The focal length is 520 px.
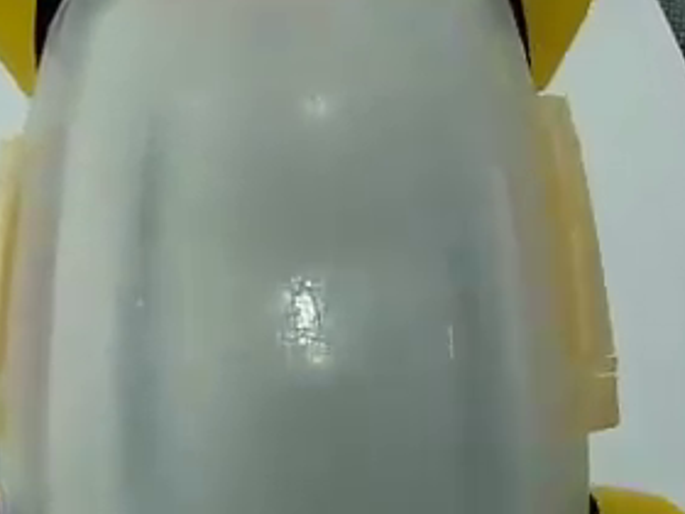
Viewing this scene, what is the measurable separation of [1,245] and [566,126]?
0.11 meters

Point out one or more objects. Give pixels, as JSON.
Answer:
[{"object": "clear plastic food container", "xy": [294, 321]}]

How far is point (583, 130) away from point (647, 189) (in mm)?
33

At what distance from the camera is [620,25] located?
189 millimetres

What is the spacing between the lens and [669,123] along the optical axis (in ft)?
0.58

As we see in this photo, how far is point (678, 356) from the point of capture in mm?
150

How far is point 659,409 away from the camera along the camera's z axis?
0.478 feet

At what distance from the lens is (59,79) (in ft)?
0.32

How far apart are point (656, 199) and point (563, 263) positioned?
112mm

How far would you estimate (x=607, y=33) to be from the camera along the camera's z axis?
0.19 meters

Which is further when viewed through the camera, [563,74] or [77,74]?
[563,74]

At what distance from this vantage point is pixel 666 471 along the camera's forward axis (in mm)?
140

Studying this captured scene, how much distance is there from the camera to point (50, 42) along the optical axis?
0.10 meters

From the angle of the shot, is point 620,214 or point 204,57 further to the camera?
point 620,214

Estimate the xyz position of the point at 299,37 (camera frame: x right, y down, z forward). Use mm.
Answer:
(-9, -47, 104)

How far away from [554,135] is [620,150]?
3.89 inches

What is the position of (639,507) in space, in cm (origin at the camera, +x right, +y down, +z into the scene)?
(6.0, 5.0, 8.2)
